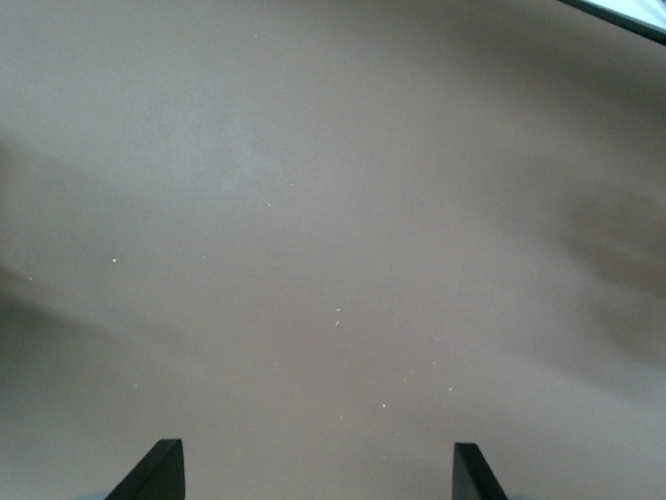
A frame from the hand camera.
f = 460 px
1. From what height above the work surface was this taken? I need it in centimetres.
The camera is at 52.5 centimetres.
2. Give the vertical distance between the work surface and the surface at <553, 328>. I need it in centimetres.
It's 0.0 centimetres up.
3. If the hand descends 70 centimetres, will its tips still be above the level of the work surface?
no
